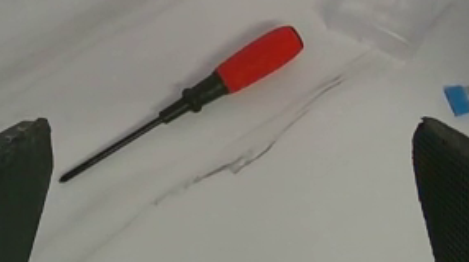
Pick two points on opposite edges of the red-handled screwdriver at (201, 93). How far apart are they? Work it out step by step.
Physical size ≈ 16.6 cm
Opposite edges: (60, 178), (299, 35)
Apparent size = √((299 - 60)² + (178 - 35)²) = 279 px
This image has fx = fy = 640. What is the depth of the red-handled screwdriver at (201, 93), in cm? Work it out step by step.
Depth = focal length · physical size / apparent size = 640 · 16.6 / 279 = 38.1 cm
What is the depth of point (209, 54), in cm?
41.1
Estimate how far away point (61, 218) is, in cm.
36.1
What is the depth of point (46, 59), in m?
0.400
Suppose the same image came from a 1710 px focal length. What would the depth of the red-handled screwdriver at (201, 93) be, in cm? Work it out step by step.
Depth = focal length · physical size / apparent size = 1710 · 16.6 / 279 = 101.7 cm
